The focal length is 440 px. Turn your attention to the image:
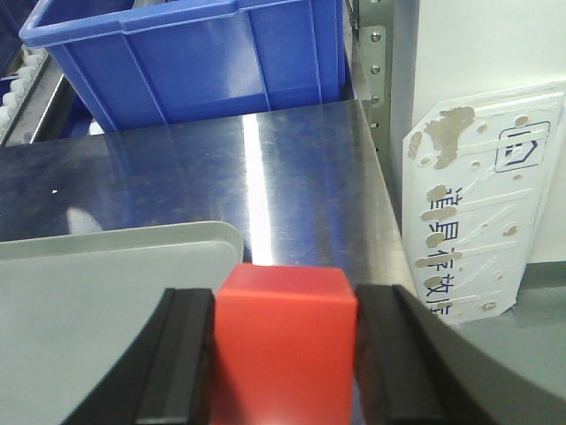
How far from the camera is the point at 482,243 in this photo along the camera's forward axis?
1003 mm

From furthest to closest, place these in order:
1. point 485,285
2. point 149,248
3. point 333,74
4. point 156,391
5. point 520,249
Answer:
point 485,285 > point 520,249 > point 333,74 > point 149,248 > point 156,391

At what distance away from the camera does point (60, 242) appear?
39.2 centimetres

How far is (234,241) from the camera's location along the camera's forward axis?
37.7 cm

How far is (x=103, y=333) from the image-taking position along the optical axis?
0.331 metres

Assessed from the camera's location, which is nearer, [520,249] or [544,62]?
[544,62]

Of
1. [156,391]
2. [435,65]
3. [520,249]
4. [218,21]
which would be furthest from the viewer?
[520,249]

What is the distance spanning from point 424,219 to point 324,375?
885 millimetres

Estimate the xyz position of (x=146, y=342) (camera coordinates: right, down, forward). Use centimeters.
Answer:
(-2.7, 2.9, 8.8)

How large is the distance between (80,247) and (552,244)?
1.091 meters

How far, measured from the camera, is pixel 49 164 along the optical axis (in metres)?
0.533

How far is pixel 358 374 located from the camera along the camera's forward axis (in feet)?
0.331

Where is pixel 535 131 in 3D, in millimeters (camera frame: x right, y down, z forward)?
(472, -122, 830)

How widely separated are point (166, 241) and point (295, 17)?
26.5 centimetres

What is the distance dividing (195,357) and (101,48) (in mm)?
467

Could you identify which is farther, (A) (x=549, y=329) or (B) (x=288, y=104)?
(A) (x=549, y=329)

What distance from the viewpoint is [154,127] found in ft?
1.817

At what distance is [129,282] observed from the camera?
365 millimetres

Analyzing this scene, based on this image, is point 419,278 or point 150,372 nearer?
point 150,372

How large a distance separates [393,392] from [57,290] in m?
0.357

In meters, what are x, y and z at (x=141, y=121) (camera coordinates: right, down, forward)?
(-0.178, -0.094, 0.551)

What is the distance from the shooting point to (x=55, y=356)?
0.322 metres
